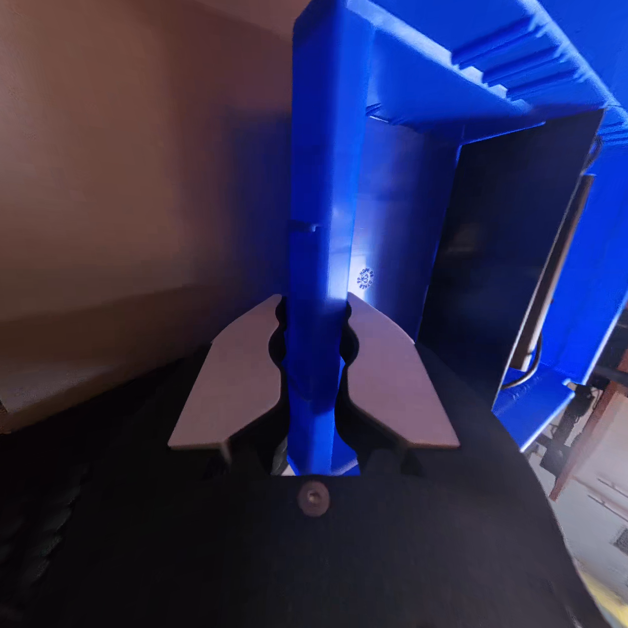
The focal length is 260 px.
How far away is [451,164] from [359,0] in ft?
0.467

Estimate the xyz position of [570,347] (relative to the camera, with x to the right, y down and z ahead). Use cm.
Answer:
(25.7, 3.3, 26.3)

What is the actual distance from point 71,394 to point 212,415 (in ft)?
0.358

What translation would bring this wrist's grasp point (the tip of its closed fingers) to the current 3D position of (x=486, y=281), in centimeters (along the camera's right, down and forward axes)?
(11.8, -1.4, 3.5)

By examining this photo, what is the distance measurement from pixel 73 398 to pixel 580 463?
2498 millimetres

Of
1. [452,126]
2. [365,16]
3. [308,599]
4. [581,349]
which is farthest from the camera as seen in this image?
[581,349]

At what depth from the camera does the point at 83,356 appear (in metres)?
0.125

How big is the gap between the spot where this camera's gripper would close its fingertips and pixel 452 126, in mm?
131

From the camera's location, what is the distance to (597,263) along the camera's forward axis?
240 mm

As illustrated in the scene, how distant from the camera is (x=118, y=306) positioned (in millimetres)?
126

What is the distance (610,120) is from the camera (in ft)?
0.494

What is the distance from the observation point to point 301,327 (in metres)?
0.116

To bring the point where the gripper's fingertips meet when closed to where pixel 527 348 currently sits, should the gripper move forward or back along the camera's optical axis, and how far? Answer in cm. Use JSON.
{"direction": "forward", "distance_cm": 4.5}

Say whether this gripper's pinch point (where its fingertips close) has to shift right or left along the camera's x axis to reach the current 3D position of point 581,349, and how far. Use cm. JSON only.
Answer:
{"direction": "right", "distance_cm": 26.2}

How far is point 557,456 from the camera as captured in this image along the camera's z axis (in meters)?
1.583

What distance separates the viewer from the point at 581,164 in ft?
0.440

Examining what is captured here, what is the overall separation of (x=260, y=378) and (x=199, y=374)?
0.019 metres

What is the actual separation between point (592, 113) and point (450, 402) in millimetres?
169

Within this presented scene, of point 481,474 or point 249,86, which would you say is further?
point 249,86

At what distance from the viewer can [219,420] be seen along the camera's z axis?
0.068 meters

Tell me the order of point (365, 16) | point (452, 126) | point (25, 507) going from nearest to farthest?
point (365, 16) → point (25, 507) → point (452, 126)

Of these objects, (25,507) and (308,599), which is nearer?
(308,599)

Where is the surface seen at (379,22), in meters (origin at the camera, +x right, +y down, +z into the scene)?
(0.020, -0.089, 0.080)

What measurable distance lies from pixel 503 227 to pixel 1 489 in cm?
28.9

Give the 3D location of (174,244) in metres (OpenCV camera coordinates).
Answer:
(-0.069, -0.034, 0.129)

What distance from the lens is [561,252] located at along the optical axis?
0.581ft

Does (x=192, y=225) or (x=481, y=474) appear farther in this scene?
(x=192, y=225)
